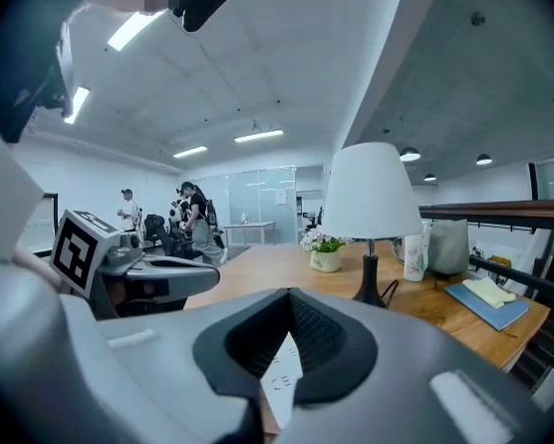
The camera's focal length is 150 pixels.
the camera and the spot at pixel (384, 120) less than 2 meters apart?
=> no
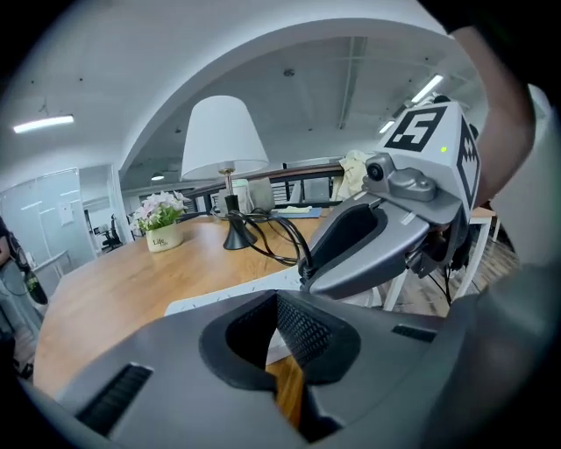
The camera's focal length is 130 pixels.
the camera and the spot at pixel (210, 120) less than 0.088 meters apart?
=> no
